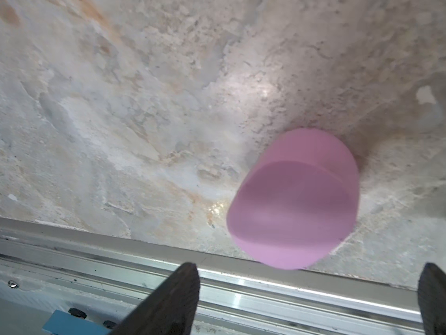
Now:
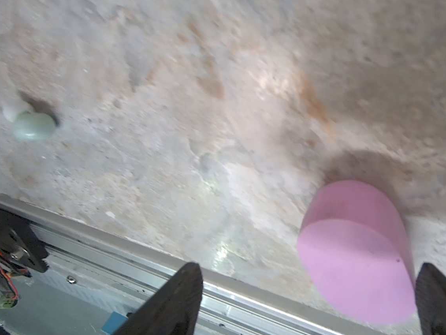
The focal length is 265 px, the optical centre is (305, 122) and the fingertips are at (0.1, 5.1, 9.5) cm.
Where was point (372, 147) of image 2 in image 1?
[148, 35]
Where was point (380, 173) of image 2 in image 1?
[170, 64]
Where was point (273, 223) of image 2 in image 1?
[127, 158]
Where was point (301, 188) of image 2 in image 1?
[125, 107]
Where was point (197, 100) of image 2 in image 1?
[4, 33]
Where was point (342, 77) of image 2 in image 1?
out of view
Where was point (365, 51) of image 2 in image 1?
out of view
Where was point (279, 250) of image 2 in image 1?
[148, 191]
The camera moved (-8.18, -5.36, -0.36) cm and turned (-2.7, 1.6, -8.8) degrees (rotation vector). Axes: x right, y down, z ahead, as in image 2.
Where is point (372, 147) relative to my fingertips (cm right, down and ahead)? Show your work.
In image 1: (148, 35)
Lens distortion: small
Without the rotation = (148, 35) rotated by (2.7, -1.6, 8.8) degrees = (152, -5)
Parallax in x = 152 − 372 = -220 px
Pixels from centre = 152 − 305 = -153 px
Depth = (focal length × move right − pixels from centre × move ahead) / parallax = (265 × (-8.18) − (-153) × (-0.36)) / (-220) = (-2167.7 − 55.08) / (-220) = -2222.78 / (-220) = 10.1 cm
Right of the camera = (x − centre x) × depth / focal length = (372 − 305) × 10.1 / 265 = 2.6 cm
Down from the camera = (y − centre y) × depth / focal length = (147 − 122) × 10.1 / 265 = 1.0 cm
From the fingertips = (right, down, depth) − fingertips = (2.6, 1.0, 10.1) − (0.1, 5.1, 9.5) = (2.5, -4.1, 0.6) cm
Would closing now pinch that exact spot? no
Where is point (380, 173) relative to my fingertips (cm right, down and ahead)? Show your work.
In image 1: (170, 64)
Lens distortion: small
Without the rotation = (170, 64) rotated by (2.7, -1.6, 8.8) degrees = (170, 29)
Parallax in x = 170 − 380 = -210 px
Pixels from centre = 170 − 305 = -135 px
Depth = (focal length × move right − pixels from centre × move ahead) / parallax = (265 × (-8.18) − (-135) × (-0.36)) / (-210) = (-2167.7 − 48.6) / (-210) = -2216.3 / (-210) = 10.6 cm
Right of the camera = (x − centre x) × depth / focal length = (380 − 305) × 10.6 / 265 = 3.0 cm
Down from the camera = (y − centre y) × depth / focal length = (173 − 122) × 10.6 / 265 = 2.0 cm
From the fingertips = (right, down, depth) − fingertips = (3.0, 2.0, 10.6) − (0.1, 5.1, 9.5) = (2.9, -3.1, 1.1) cm
Would closing now pinch that exact spot? no
